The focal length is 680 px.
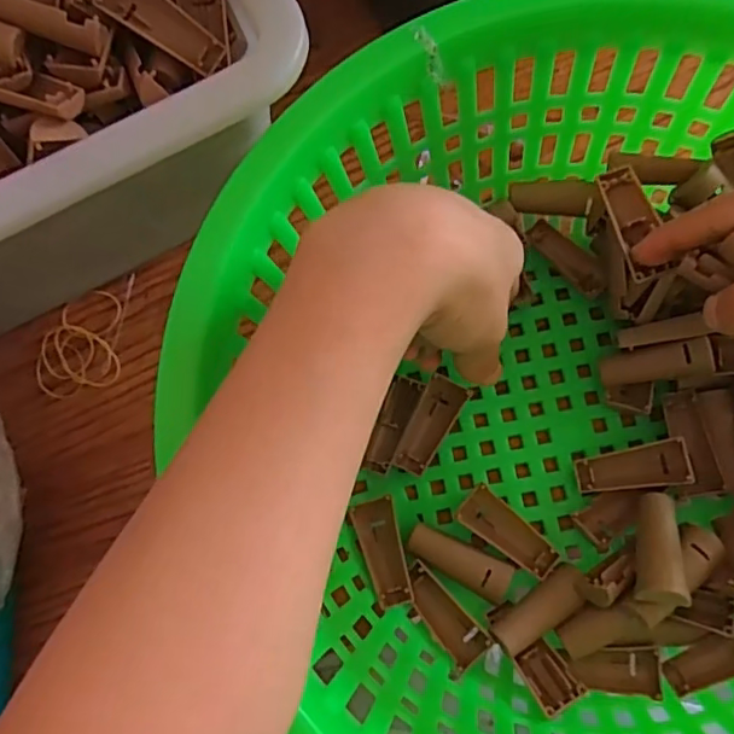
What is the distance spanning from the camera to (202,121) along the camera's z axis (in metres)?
0.26

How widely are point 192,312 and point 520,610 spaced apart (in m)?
0.20

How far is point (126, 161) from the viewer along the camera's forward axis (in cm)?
26.1

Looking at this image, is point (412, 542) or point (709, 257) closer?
point (709, 257)

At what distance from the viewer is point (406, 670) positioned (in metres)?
0.28

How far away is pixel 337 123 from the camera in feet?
0.89

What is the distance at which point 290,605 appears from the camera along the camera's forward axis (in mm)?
189

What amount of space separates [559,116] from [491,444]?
0.524 feet

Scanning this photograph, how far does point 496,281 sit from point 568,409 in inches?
5.48

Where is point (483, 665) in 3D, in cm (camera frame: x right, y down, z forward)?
(5.3, 13.6, 30.8)

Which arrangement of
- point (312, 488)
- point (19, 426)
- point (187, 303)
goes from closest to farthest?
point (312, 488) → point (187, 303) → point (19, 426)

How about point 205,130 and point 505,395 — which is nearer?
point 205,130

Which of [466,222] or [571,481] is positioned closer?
[466,222]

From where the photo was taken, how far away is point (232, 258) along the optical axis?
25.6 centimetres

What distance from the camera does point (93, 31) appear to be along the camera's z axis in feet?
0.84

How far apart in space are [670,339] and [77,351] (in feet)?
1.01

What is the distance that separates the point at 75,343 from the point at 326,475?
9.46 inches

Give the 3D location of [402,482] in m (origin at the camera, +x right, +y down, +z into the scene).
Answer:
(0.018, 0.058, 0.339)

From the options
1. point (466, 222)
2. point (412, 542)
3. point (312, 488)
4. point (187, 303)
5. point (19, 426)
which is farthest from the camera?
point (19, 426)

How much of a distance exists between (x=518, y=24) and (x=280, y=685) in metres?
0.26

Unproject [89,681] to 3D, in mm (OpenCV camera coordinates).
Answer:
(-72, 82, 176)

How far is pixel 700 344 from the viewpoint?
31.0 centimetres

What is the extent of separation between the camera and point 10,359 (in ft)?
1.22
